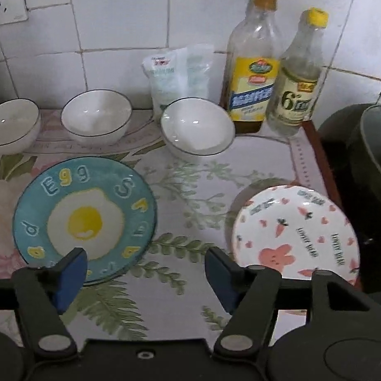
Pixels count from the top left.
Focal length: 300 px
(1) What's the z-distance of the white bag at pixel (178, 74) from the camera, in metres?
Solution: about 0.483 metres
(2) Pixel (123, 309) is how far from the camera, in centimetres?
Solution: about 36.4 centimetres
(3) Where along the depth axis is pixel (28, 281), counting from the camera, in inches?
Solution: about 3.1 inches
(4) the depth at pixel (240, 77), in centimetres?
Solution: about 45.8 centimetres
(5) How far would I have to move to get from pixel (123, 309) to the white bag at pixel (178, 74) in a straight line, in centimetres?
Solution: about 36.8 centimetres
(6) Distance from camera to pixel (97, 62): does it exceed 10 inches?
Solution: yep
